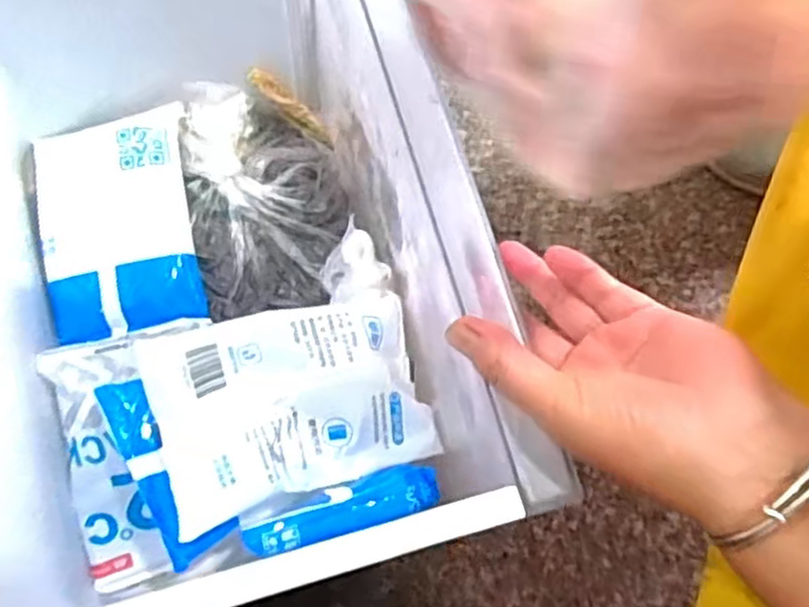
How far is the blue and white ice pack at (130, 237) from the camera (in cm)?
47.5
